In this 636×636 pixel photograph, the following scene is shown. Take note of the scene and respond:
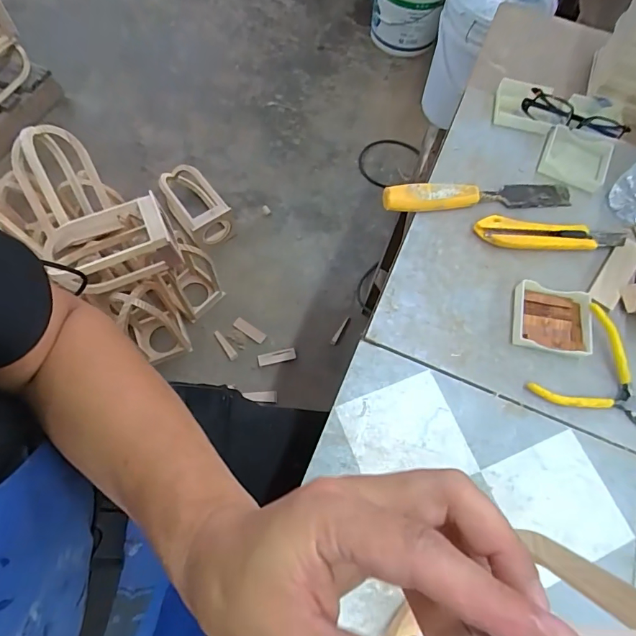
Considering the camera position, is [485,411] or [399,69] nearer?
[485,411]

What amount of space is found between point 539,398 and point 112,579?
1.347 feet

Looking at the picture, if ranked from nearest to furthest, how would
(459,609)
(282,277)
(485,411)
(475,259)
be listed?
1. (459,609)
2. (485,411)
3. (475,259)
4. (282,277)

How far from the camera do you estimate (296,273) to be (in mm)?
1264

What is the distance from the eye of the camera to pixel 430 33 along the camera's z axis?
5.119ft

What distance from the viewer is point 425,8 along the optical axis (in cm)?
146.9

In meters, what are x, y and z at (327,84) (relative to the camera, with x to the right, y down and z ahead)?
(0.036, -0.858, 1.562)

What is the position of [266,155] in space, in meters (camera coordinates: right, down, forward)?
(-0.169, -0.535, 1.395)

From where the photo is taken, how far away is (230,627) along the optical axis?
0.17 m

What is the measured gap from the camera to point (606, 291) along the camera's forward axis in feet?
1.53

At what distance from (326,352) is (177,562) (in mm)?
966

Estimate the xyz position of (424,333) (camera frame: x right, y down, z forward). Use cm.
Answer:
(11.3, 1.6, 45.1)

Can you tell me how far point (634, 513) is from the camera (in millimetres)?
404

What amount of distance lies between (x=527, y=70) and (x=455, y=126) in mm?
177

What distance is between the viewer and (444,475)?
7.12 inches

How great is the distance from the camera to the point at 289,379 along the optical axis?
113.0 cm

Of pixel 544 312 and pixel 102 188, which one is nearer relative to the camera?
pixel 544 312

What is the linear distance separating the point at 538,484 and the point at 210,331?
3.051 feet

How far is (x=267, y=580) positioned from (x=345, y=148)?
1443 millimetres

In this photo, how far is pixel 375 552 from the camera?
0.15m

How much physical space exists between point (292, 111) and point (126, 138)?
0.59m

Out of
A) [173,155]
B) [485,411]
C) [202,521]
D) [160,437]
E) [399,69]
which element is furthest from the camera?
[399,69]

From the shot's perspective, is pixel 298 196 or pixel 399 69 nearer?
pixel 298 196
